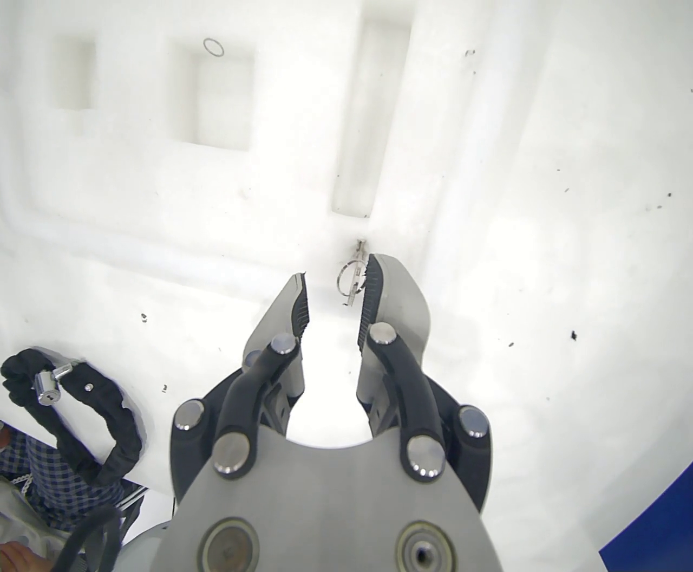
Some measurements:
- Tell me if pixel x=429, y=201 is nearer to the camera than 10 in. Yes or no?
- Yes
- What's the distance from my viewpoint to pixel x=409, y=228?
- The camera is 140 mm from pixel x=409, y=228.
